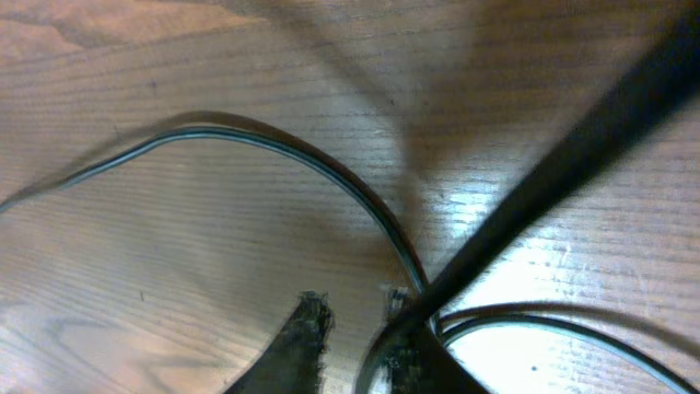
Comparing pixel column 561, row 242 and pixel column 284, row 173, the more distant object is pixel column 284, row 173.
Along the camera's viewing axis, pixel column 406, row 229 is 12.9 centimeters out.
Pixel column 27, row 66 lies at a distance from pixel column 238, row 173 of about 12.7 centimeters.
